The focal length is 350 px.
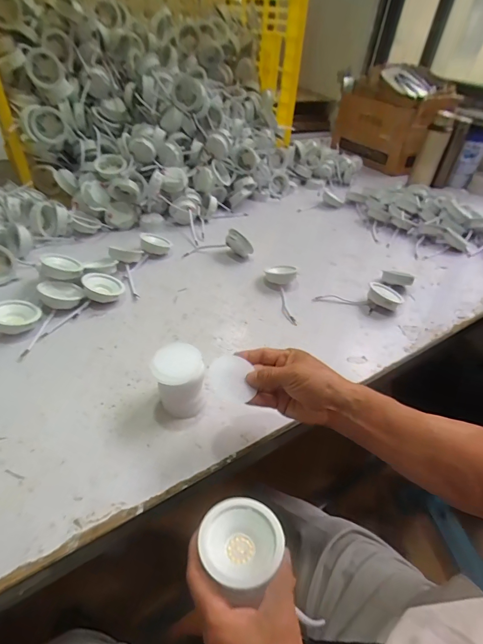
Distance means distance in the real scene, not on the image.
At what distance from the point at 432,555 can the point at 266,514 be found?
1023 mm

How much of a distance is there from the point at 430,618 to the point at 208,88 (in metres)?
1.189

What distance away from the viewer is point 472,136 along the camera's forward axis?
1218mm

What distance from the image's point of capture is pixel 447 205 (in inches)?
40.48

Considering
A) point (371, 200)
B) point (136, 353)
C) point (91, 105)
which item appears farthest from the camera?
point (371, 200)

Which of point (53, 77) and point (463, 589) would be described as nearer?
point (463, 589)

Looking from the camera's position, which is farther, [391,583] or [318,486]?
[318,486]

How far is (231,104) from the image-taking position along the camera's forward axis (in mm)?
1066

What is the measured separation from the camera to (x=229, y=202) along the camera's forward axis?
39.11 inches

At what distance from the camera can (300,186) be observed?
119.3cm

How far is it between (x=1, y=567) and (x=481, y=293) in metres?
0.922

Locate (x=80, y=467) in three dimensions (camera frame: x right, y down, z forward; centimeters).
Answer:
(-18.4, 16.6, 40.6)

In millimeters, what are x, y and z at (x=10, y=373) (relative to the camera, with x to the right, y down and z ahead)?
(-324, 72, 498)

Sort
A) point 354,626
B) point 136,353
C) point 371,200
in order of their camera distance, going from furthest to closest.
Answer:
1. point 371,200
2. point 136,353
3. point 354,626

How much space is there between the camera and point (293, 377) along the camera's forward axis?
0.372 m

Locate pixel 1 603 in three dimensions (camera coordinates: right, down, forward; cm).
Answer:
(-21.8, 25.6, 32.2)

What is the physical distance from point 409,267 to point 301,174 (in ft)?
1.826

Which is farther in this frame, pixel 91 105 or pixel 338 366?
pixel 91 105

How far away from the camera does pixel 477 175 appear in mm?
1280

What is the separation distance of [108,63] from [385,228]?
2.772 feet

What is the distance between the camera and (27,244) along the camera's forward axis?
0.713m

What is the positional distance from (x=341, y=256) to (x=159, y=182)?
46.5cm

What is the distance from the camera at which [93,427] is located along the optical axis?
1.460 feet
